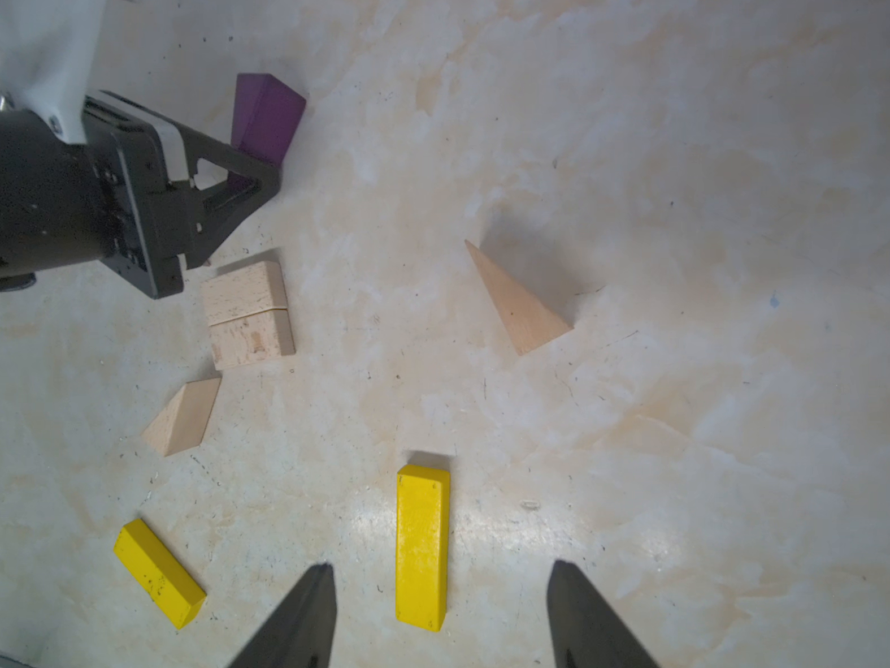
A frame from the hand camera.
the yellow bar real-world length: 9.2 cm
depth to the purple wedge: 22.7 cm
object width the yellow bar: 3.2 cm
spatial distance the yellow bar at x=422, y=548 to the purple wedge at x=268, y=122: 25.3 cm
